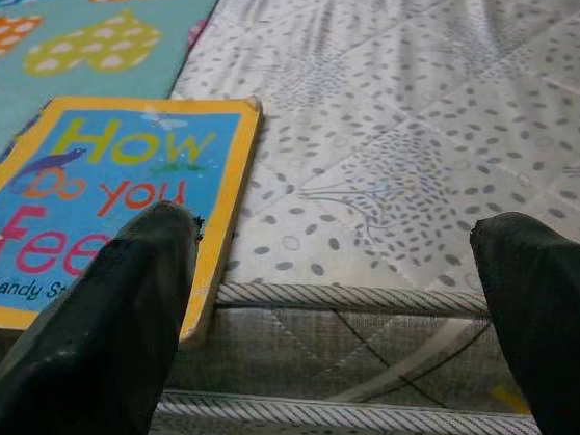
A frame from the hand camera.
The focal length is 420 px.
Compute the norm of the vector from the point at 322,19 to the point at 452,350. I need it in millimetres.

319 millimeters

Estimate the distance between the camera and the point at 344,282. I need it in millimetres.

211 millimeters

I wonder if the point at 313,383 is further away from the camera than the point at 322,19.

no

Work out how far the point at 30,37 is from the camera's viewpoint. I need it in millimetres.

429 millimeters

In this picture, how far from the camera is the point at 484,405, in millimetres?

211 millimeters

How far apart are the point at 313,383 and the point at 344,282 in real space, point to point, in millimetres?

56 millimeters

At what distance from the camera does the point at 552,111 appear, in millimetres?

276 millimeters

